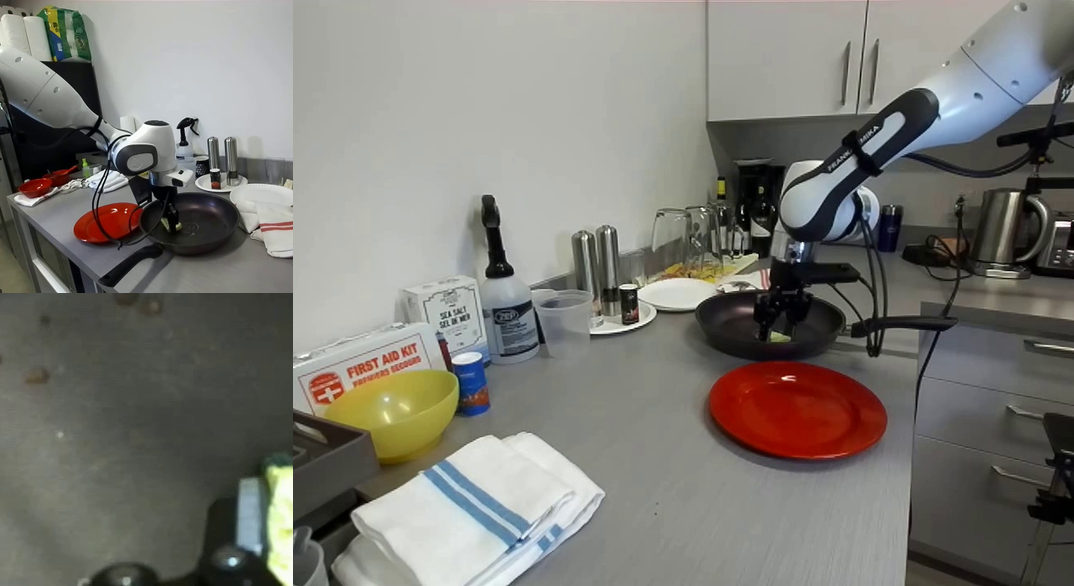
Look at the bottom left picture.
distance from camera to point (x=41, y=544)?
17.7 cm
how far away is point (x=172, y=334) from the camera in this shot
15.6 cm
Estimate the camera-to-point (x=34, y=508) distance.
17.3 cm
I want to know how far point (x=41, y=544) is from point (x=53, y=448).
2.7 cm
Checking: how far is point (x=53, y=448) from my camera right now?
16.7 cm
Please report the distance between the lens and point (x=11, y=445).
16.7 cm
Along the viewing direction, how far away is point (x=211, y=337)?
15.5 cm
